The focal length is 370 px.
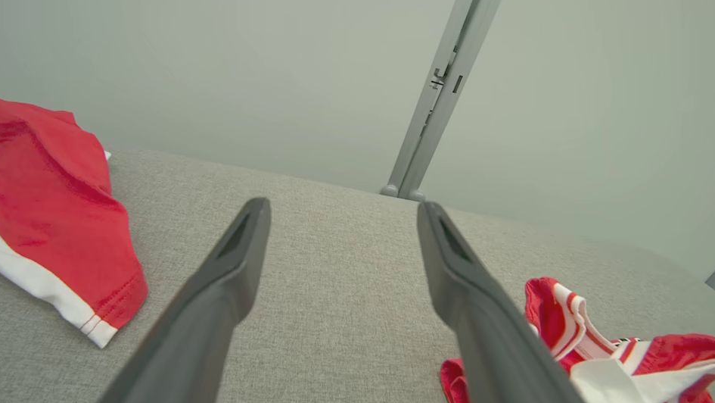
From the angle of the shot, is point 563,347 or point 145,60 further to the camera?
point 145,60

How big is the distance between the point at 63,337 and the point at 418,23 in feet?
2.136

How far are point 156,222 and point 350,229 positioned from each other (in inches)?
7.08

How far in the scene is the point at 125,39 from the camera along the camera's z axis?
59.2 centimetres

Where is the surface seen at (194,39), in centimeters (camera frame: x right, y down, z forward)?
(-27.9, -28.1, 60.6)

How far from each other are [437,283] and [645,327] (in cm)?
41.8

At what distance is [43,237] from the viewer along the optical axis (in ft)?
0.749

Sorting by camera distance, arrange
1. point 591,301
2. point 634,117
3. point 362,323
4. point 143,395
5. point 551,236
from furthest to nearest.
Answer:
point 634,117, point 551,236, point 591,301, point 362,323, point 143,395

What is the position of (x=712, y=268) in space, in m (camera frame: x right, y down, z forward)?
(0.998, 0.188, 1.062)

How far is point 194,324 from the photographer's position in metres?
0.066

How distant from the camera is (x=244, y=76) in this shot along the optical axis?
0.649 metres

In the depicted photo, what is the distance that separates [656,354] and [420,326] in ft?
0.479

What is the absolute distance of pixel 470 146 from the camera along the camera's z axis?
77.7cm

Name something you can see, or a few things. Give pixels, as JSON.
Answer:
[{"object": "jersey", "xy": [680, 401]}]

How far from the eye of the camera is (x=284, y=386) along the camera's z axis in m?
0.218

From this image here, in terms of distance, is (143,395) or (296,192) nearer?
(143,395)

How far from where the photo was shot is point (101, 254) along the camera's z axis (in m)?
0.223

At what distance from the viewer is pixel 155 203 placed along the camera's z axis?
12.66 inches
